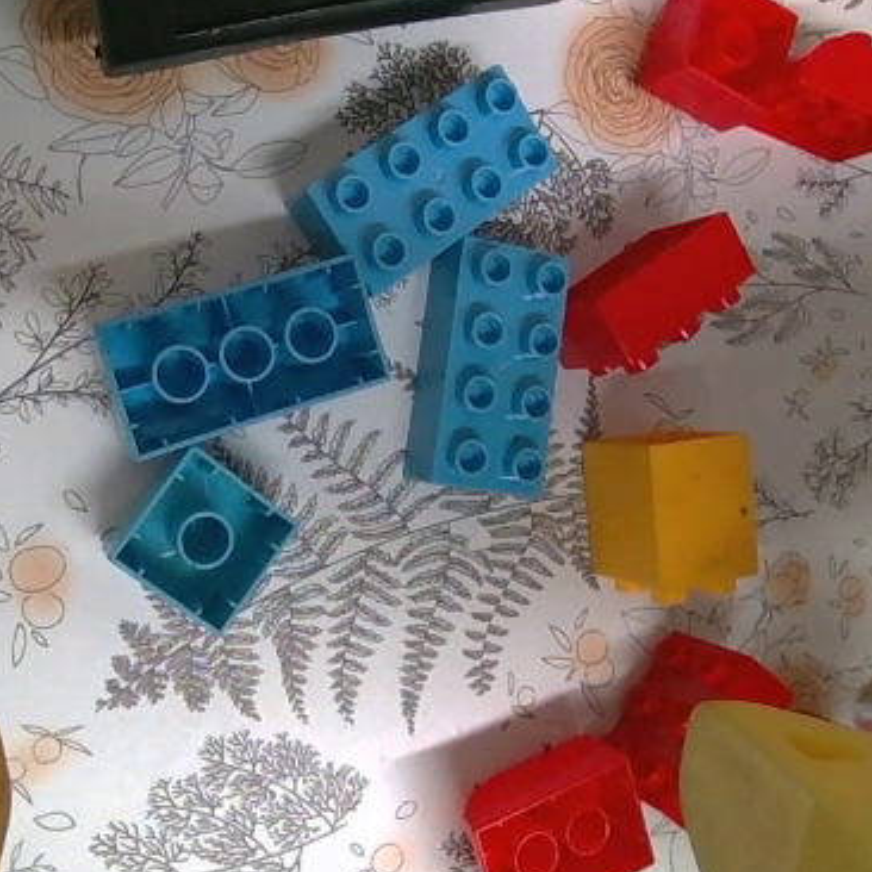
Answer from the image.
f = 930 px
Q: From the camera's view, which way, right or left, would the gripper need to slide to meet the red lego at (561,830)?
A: right
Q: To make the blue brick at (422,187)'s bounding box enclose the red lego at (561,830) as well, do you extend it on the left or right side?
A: right
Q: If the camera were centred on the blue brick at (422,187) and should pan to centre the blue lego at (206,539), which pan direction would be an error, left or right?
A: right
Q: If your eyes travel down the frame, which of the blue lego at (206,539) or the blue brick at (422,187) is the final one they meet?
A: the blue lego
